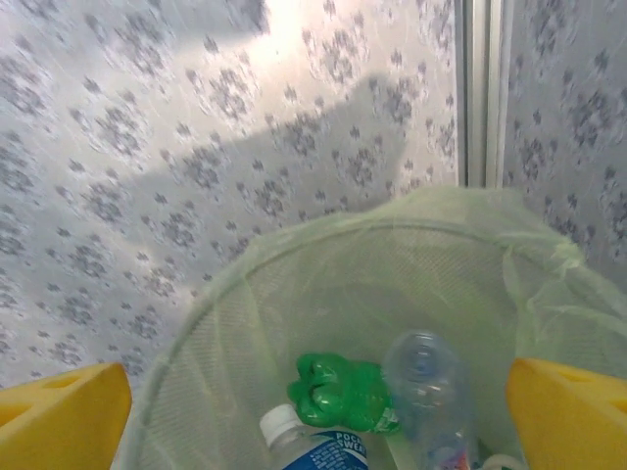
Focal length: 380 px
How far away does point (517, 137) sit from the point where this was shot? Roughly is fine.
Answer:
407 millimeters
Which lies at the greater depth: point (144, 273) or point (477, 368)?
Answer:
point (144, 273)
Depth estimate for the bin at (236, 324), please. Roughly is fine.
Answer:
278 millimeters
